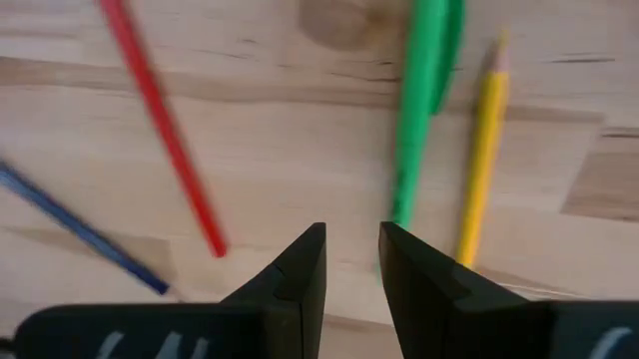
(1) Do I correct left or right to get aligned with the yellow pencil at (493,100)?
Solution: right
(2) How far to go forward till I'm level with the green pen at (426,38)? Measure in inches.
Solution: 0.8
(3) How far away from the viewer does the yellow pencil at (493,100) sit? Measure in inches.
Solution: 4.6
(4) Find the left/right offset of the green pen at (426,38) relative to the tips of the gripper. Measure in inches. Count right as positive.
Solution: 0.9
(5) Figure out if the end effector must move up or down in its own image frame to point at the yellow pencil at (493,100).
Solution: up
(6) Up or down from the gripper's aim in the wrist cam: how far to the green pen at (426,38)? Measure in inches. Positive means up.
Solution: 2.5
